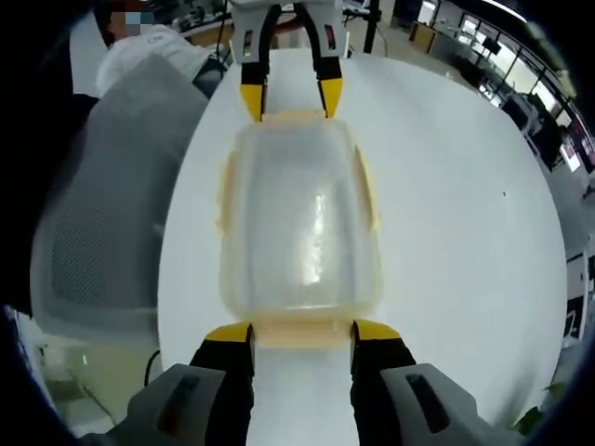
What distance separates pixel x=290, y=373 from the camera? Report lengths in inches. ~6.5 in
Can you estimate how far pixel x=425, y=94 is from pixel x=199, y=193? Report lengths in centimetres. ~52.7 cm
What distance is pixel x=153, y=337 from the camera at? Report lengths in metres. ~0.164 m
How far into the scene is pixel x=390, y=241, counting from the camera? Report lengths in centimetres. ~20.8 cm
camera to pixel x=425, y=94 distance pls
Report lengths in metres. ~0.322 m
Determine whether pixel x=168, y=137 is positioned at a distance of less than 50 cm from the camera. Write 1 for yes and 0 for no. 1
